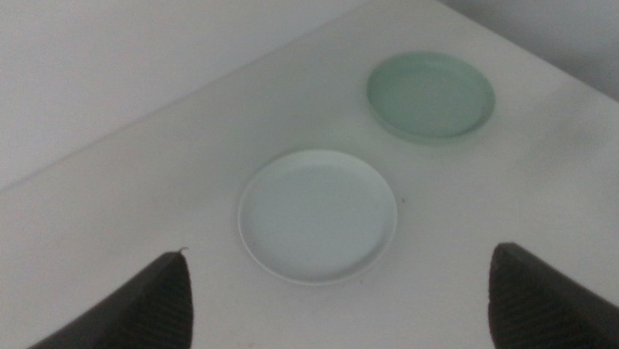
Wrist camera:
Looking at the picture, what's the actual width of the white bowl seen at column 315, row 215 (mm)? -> 194 millimetres.
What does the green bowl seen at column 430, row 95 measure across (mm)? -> 185 millimetres.
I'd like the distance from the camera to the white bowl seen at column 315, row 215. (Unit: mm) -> 614 millimetres.
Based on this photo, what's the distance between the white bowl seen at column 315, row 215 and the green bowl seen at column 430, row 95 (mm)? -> 267 millimetres.
